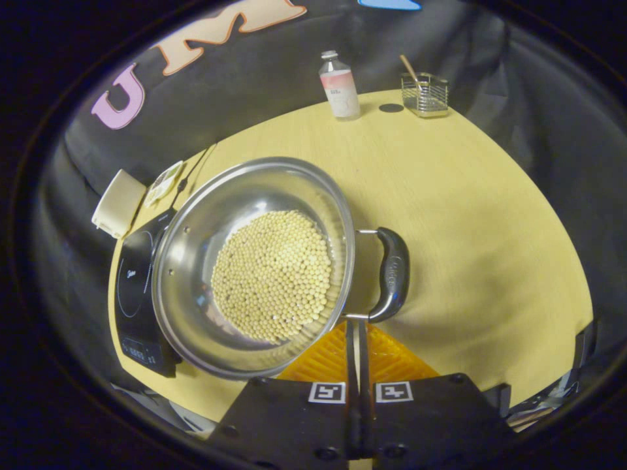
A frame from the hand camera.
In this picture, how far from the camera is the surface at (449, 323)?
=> Around 15.4 centimetres.
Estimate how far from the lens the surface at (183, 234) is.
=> Around 28.1 centimetres.
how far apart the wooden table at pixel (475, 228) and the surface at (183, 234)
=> Around 40.0 centimetres.
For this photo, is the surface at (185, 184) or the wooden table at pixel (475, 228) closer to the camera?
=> The wooden table at pixel (475, 228).
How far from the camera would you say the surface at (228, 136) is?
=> Around 53.7 centimetres.
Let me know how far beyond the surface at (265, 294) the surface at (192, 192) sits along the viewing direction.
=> Around 19.9 centimetres.
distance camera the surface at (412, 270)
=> Around 19.6 centimetres.
